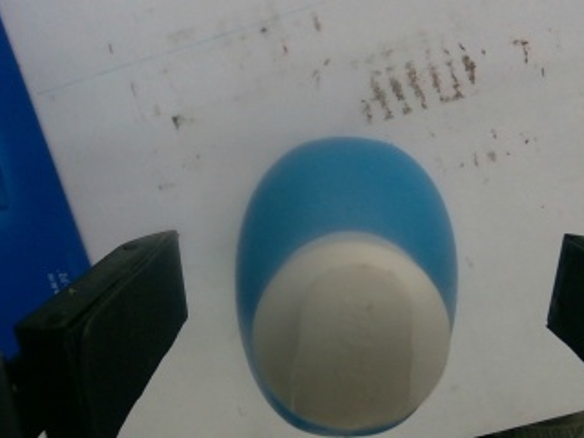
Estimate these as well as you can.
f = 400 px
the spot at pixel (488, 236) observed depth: 24.1 cm
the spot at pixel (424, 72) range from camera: 23.1 cm
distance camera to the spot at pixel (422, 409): 26.4 cm
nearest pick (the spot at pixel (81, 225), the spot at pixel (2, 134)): the spot at pixel (2, 134)
